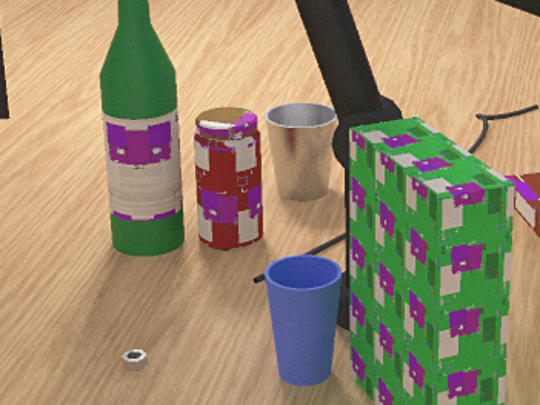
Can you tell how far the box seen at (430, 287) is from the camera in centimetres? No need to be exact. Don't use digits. Ninety-seven centimetres.
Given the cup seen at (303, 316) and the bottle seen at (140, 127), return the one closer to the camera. The cup.
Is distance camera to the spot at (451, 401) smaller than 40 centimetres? No.
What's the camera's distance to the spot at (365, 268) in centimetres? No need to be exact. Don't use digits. One hundred eight centimetres.
